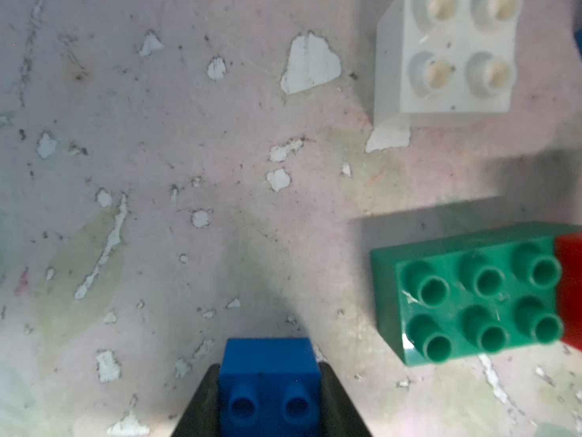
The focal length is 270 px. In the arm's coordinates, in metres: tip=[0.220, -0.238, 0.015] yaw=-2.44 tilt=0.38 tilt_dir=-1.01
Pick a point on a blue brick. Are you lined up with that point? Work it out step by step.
Blue brick: at (268, 371)
Spot straight below the gripper: (270, 367)
Gap right in the picture ~ -0.001 m
Gap up in the picture ~ 0.009 m
Picture right, in the arm's axes = (cos(yaw), sin(yaw)) = (cos(-2.44), sin(-2.44)) = (-0.764, -0.645)
Picture up, in the arm's axes = (-sin(yaw), cos(yaw)) = (0.645, -0.764)
Move = gap right * picture right + gap up * picture up = -0.001 * (-0.764, -0.645) + 0.009 * (0.645, -0.764) = (0.007, -0.006) m
Target = tip + move = (0.220, -0.238) + (0.007, -0.006) = (0.227, -0.244) m
Distance to move = sqrt(0.007**2 + (-0.006)**2) = 0.009 m
Lined up (within 0.02 m)? 0.009 < 0.02, so yes
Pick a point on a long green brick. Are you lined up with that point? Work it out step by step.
Long green brick: at (464, 291)
Spot straight below the gripper: (270, 367)
Gap right in the picture ~ 0.058 m
Gap up in the picture ~ 0.030 m
Picture right, in the arm's axes = (cos(yaw), sin(yaw)) = (cos(-2.44), sin(-2.44)) = (-0.764, -0.645)
Picture up, in the arm's axes = (-sin(yaw), cos(yaw)) = (0.645, -0.764)
Move = gap right * picture right + gap up * picture up = 0.058 * (-0.764, -0.645) + 0.030 * (0.645, -0.764) = (-0.025, -0.060) m
Target = tip + move = (0.220, -0.238) + (-0.025, -0.060) = (0.195, -0.298) m
Distance to move = sqrt((-0.025)**2 + (-0.060)**2) = 0.065 m
Lined up (within 0.02 m)? 0.065 >= 0.02, so no
